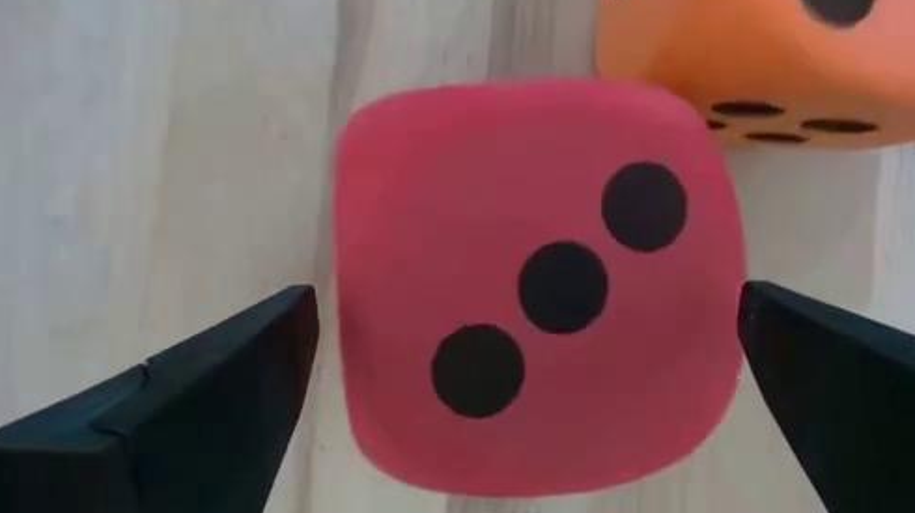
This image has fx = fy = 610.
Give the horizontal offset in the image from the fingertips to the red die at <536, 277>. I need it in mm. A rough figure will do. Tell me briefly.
Estimate: 2 millimetres right.
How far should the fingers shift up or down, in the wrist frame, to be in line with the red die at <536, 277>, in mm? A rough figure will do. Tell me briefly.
Shift 3 millimetres up to line up.
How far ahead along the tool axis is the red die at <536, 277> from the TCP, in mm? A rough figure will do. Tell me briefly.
5 millimetres from the fingertips.
